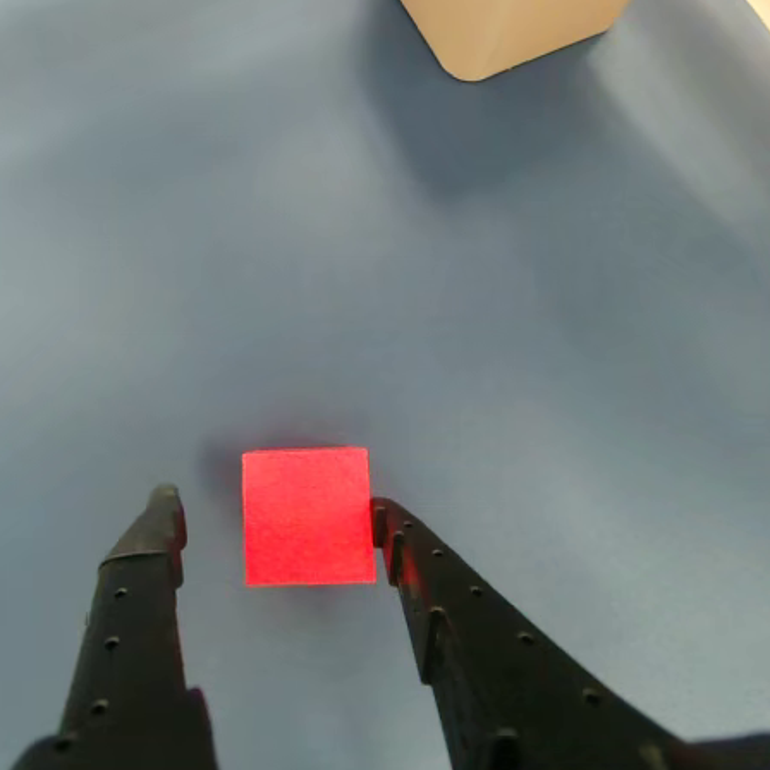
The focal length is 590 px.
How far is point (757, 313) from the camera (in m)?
0.193
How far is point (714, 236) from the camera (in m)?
0.199
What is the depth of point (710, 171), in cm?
20.4
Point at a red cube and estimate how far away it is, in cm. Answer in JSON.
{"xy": [308, 514], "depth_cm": 15.3}
